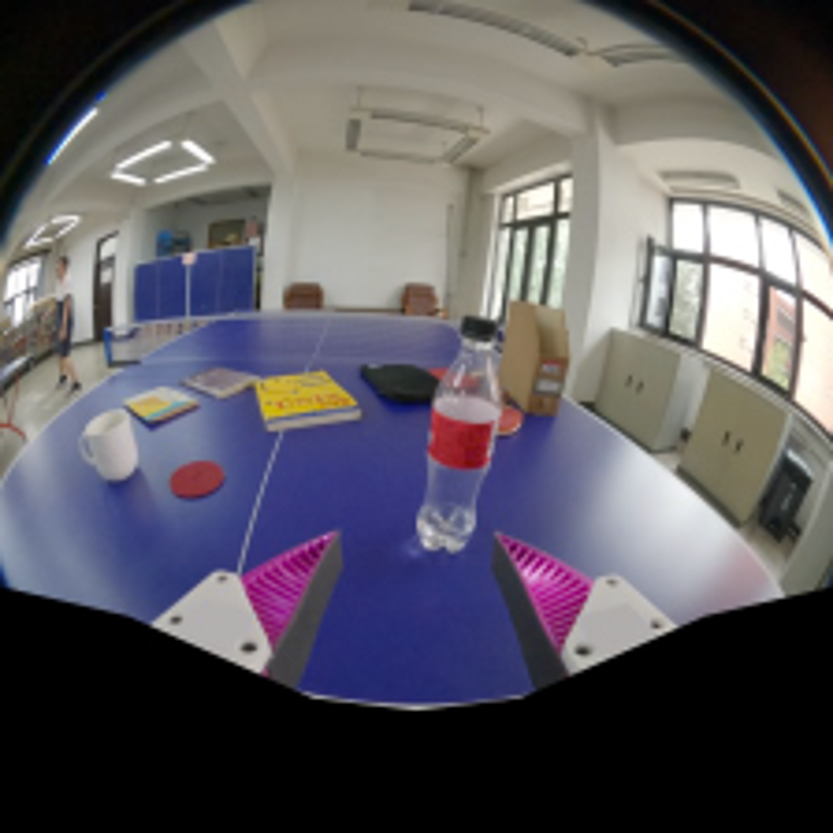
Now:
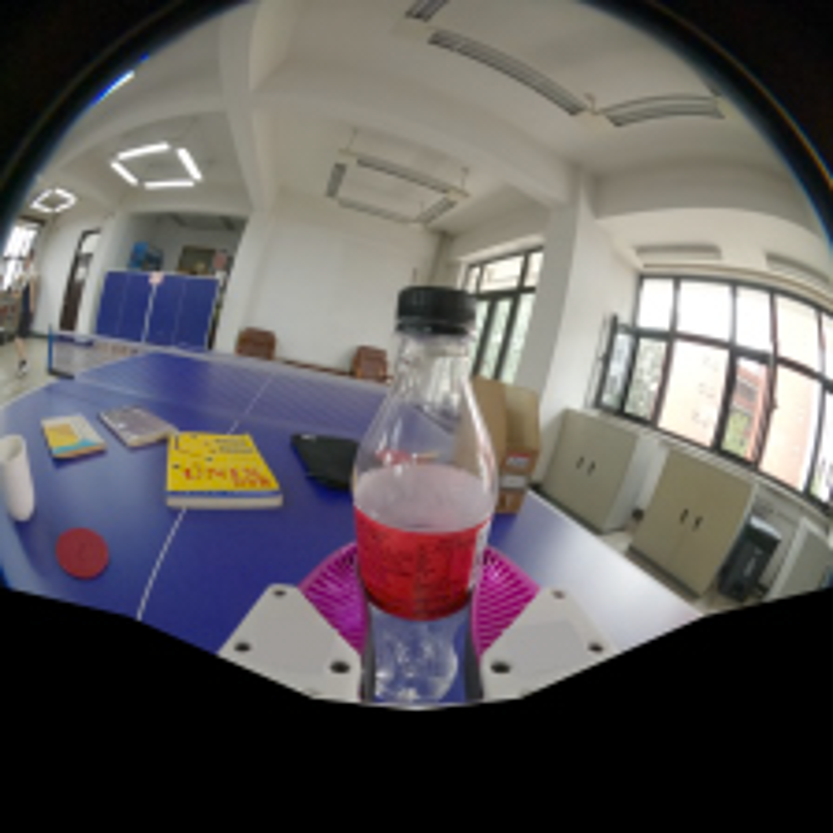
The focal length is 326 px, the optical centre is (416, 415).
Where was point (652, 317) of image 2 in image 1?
[686, 241]
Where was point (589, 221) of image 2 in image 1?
[610, 149]
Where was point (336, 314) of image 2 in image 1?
[378, 257]
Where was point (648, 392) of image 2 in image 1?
[694, 314]
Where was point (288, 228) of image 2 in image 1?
[314, 185]
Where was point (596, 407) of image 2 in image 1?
[641, 327]
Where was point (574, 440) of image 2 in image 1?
[622, 359]
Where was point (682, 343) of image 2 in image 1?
[716, 267]
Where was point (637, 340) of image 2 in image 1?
[675, 262]
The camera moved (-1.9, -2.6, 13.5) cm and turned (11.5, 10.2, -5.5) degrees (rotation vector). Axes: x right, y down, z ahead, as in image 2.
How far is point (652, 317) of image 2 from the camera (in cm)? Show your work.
In image 1: (686, 241)
Lens distortion: too large to triangulate
Depth ≈ 319.0 cm
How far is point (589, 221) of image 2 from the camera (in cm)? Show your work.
In image 1: (610, 149)
Lens distortion: too large to triangulate
Depth ≈ 257.8 cm
